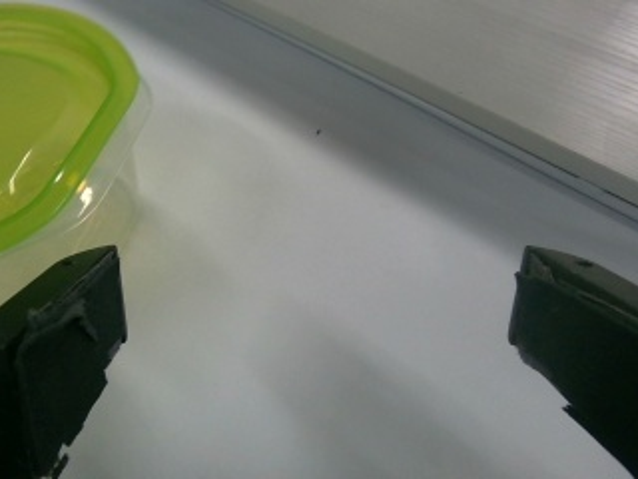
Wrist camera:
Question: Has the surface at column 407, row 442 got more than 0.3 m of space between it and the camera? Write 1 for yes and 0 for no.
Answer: 0

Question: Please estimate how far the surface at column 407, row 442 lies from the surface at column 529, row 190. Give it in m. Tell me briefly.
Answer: Somewhere around 0.111 m.

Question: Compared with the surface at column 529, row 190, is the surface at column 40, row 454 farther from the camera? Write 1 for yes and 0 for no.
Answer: 0

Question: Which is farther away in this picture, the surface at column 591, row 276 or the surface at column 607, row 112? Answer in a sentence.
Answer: The surface at column 607, row 112, it's more distant.

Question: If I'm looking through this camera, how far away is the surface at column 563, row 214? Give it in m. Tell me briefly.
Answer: 0.177 m.

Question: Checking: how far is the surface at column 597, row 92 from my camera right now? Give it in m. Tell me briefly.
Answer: 0.193 m from the camera.

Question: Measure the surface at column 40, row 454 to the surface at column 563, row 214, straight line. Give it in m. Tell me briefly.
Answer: About 0.184 m, straight-line.

